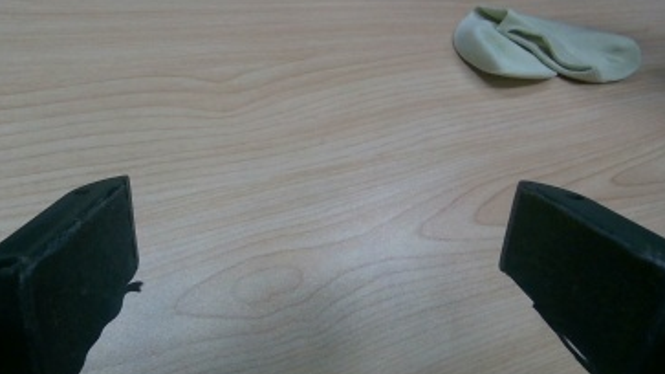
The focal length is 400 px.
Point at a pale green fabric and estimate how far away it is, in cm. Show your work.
Location: (590, 55)
Edge pixels: (457, 32), (636, 68)
Size in pixels = sqrt((636 - 457)**2 + (68 - 32)**2) = 183 px
True size ~ 12.5 cm
Depth = focal length * true size / size in pixels = 400 * 12.5 / 183 = 27.3 cm
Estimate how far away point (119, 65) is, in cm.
21.7
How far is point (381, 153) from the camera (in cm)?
19.2
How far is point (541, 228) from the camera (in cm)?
8.3
